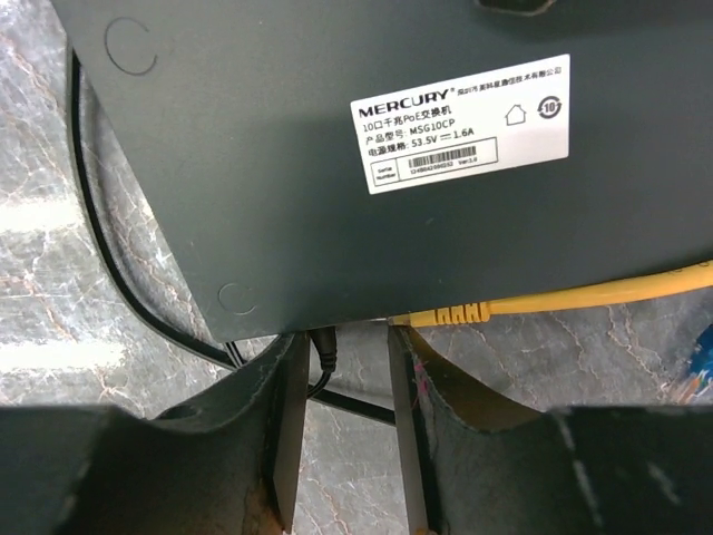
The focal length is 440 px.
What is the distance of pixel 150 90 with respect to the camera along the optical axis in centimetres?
9.3

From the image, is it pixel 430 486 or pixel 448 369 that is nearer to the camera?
pixel 430 486

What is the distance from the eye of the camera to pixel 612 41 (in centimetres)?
8.4

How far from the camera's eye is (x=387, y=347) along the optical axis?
156 mm

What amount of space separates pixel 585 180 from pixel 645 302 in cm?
6.9

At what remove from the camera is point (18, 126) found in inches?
5.37

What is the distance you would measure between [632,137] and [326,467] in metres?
0.158

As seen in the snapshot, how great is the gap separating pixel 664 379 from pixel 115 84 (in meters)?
0.188

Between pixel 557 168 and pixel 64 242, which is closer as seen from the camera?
pixel 557 168

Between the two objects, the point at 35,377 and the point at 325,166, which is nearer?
the point at 325,166

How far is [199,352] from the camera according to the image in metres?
0.162

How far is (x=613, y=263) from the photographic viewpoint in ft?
0.351

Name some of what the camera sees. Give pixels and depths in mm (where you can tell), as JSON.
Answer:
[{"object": "switch", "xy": [279, 167], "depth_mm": 101}, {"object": "black round plug", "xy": [325, 348], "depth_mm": 142}, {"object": "yellow cable plug", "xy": [448, 314]}]

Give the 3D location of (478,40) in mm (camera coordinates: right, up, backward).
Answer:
(25, 45, -85)

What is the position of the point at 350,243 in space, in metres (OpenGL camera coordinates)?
(-0.001, 0.006, -0.110)

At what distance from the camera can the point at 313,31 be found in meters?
0.086

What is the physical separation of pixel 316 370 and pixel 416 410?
0.081 m

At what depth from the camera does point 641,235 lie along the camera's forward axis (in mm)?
103
